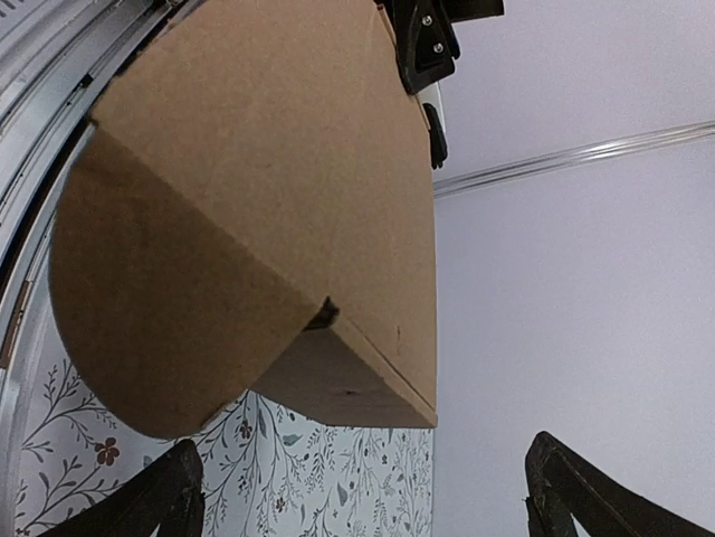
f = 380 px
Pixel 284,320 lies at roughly 2.4 in from the camera.
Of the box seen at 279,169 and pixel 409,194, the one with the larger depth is pixel 409,194.
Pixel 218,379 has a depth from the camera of 2.3 in.
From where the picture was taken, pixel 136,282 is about 1.8 in away.
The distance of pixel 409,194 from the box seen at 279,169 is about 3.4 in.
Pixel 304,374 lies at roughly 3.6 in from the camera.
